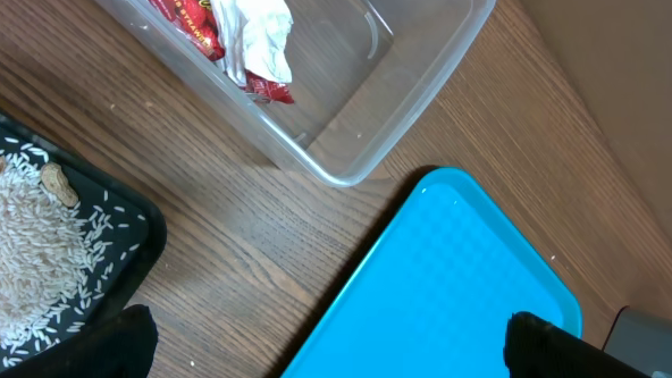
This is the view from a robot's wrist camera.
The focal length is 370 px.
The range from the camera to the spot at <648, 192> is 19.6 inches.
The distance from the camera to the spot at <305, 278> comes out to 11.6 inches.
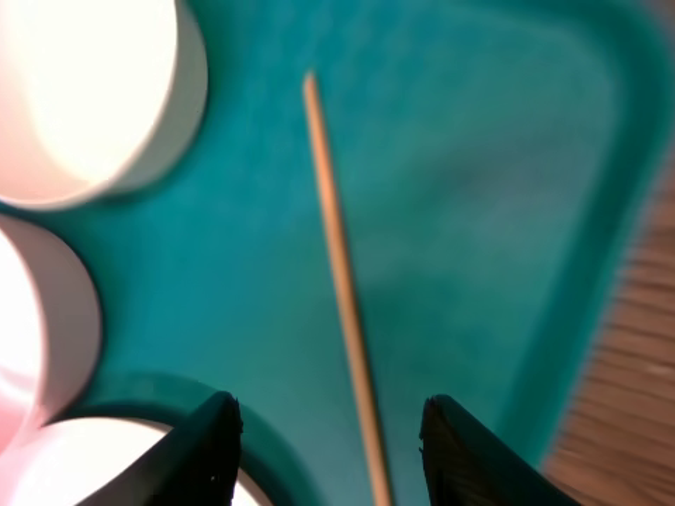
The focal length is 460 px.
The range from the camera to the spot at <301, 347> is 8.1 inches.
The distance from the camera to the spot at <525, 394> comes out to 7.2 inches.
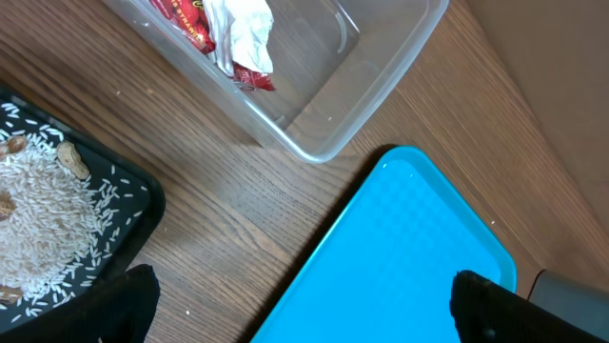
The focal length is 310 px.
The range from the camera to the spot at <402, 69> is 8.7 inches.
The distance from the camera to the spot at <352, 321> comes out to 12.9 inches.
